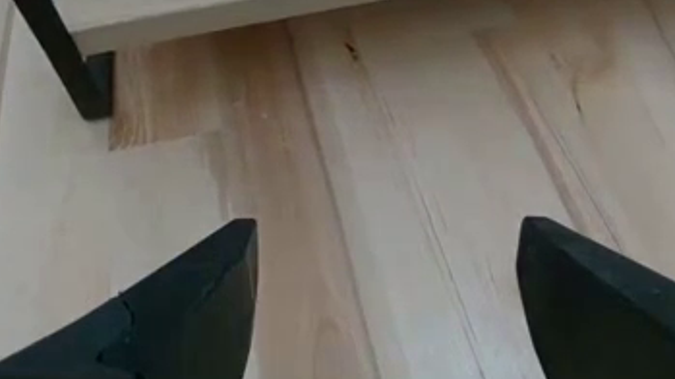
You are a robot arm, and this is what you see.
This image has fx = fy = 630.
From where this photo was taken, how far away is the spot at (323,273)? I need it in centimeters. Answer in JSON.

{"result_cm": 21.1}

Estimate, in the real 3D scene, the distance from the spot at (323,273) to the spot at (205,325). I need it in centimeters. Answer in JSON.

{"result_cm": 13.2}

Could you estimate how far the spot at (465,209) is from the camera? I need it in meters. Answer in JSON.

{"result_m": 0.222}

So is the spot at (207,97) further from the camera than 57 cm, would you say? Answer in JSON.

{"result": false}

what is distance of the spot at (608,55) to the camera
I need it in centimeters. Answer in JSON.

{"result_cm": 25.8}

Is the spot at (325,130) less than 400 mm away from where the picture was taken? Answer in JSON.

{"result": true}

